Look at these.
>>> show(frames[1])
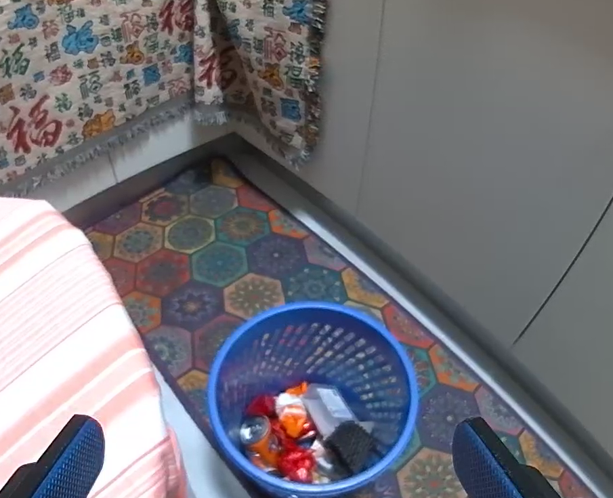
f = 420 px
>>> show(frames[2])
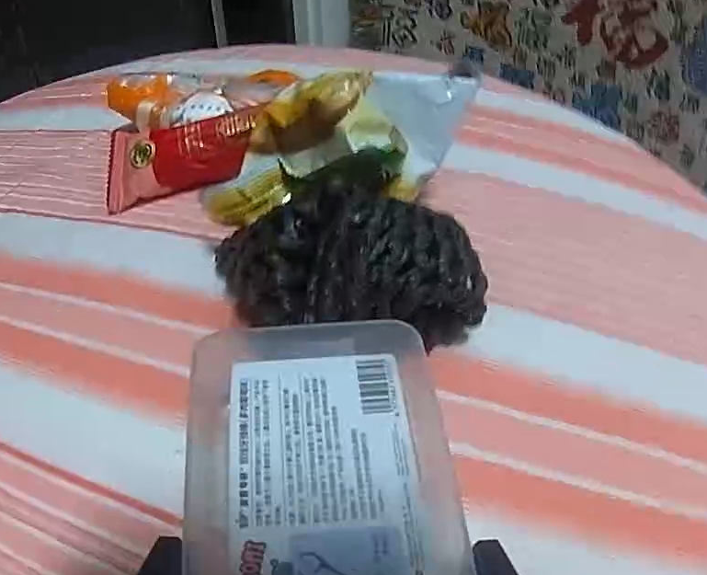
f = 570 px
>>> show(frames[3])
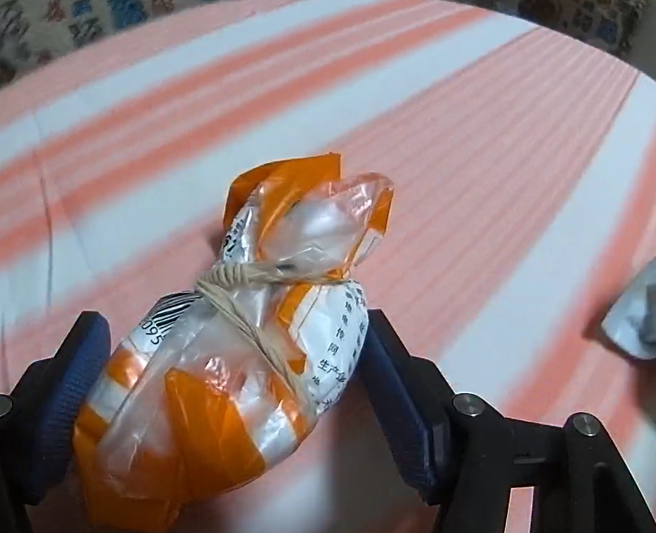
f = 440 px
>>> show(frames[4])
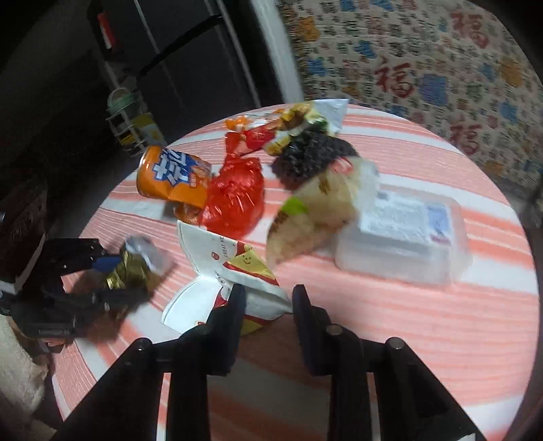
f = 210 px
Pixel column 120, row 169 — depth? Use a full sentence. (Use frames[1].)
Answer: The camera sees pixel column 120, row 169 at a depth of 932 mm.
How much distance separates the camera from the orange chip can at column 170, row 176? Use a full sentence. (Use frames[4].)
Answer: The range from the camera to the orange chip can at column 170, row 176 is 174 mm.
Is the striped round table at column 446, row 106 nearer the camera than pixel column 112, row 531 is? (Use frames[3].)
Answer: No
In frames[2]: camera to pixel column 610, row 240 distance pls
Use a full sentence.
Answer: In camera coordinates, pixel column 610, row 240 has a depth of 241 mm.
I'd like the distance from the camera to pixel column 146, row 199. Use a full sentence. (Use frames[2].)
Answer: Pixel column 146, row 199 has a depth from the camera of 255 mm.
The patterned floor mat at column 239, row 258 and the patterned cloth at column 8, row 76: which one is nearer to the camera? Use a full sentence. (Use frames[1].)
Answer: The nearer to the camera, of the patterned floor mat at column 239, row 258 and the patterned cloth at column 8, row 76, is the patterned cloth.
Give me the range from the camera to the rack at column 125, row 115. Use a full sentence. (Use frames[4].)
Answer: Seen from the camera, the rack at column 125, row 115 lies at a depth of 1319 mm.
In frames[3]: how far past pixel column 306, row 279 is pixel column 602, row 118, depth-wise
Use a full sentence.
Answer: The depth of pixel column 602, row 118 exceeds that of pixel column 306, row 279 by 105 mm.
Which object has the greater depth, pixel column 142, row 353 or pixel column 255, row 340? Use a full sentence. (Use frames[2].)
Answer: Checking pixel column 142, row 353 against pixel column 255, row 340, the farther from the camera turns out to be pixel column 142, row 353.
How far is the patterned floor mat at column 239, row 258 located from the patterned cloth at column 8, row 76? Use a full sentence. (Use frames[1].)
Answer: The real-world distance between the patterned floor mat at column 239, row 258 and the patterned cloth at column 8, row 76 is approximately 630 mm.
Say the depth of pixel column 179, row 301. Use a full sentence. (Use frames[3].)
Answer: The camera sees pixel column 179, row 301 at a depth of 99 mm.
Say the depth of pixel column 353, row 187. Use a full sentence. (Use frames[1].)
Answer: Pixel column 353, row 187 appears at a camera distance of 806 mm.
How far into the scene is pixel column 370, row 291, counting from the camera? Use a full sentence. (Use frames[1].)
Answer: The estimated depth of pixel column 370, row 291 from the camera is 859 mm.
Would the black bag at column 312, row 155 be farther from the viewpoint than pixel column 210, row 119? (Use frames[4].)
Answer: No
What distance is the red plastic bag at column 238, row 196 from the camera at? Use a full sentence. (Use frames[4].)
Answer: The depth of the red plastic bag at column 238, row 196 is 162 mm.
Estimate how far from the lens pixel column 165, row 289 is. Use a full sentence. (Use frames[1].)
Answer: Looking through the camera, pixel column 165, row 289 is about 853 mm away.
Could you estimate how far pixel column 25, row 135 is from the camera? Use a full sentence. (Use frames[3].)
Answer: The depth of pixel column 25, row 135 is 158 mm.
